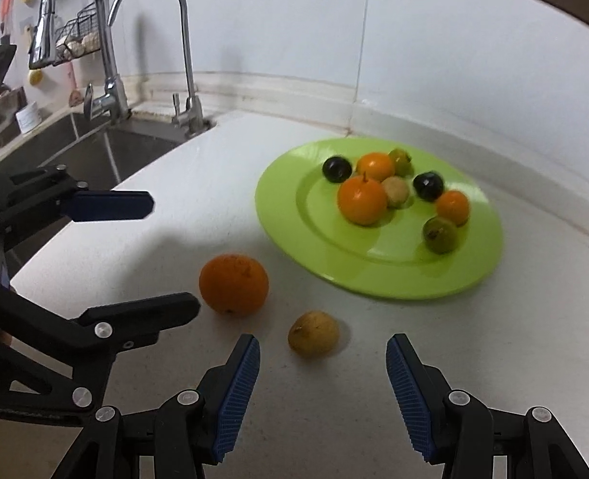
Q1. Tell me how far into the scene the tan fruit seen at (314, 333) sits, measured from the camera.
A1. 14.9 cm

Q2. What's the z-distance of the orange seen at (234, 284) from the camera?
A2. 15.8 cm

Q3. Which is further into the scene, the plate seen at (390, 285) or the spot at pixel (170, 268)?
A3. the spot at pixel (170, 268)

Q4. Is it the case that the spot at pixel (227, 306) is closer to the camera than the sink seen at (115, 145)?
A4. yes

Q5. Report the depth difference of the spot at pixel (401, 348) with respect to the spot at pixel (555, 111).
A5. -11.7 cm

